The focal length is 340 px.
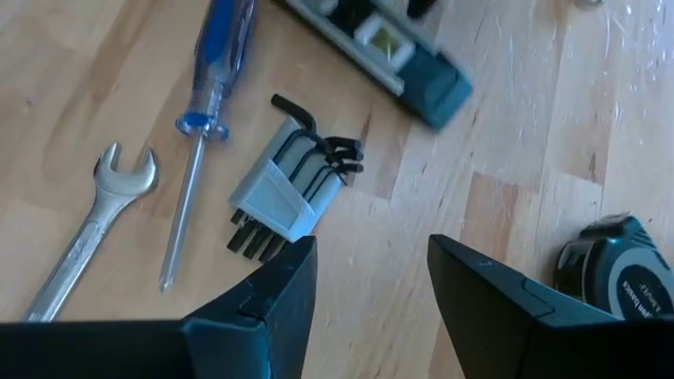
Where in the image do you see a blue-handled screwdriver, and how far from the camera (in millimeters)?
[216, 58], 171 millimeters

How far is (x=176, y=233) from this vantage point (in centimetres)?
16.9

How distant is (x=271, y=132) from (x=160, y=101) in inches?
2.38

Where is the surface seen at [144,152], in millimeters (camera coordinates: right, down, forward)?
(-102, -20, 174)

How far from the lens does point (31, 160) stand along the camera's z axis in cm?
16.5

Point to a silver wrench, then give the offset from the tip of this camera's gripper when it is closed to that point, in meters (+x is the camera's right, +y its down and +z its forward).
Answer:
(100,215), offset (-0.128, -0.006, 0.055)

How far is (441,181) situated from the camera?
19.8cm

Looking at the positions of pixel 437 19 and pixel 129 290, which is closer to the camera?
pixel 129 290

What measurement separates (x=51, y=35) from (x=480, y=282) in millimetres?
236

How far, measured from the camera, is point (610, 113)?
227 millimetres

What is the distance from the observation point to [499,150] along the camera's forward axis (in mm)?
208

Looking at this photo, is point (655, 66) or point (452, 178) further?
point (655, 66)

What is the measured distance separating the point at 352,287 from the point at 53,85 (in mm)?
187

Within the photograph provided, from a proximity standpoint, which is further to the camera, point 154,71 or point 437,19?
point 437,19

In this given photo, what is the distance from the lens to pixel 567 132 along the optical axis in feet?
0.716

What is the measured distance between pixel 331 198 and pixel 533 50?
0.567ft

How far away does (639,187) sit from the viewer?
218 mm

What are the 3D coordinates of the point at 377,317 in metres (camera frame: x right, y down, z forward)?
(0.018, 0.066, 0.177)

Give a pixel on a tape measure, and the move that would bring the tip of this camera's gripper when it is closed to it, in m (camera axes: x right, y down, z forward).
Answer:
[617, 262], offset (0.125, 0.017, 0.059)

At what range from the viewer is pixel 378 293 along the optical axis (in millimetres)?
179
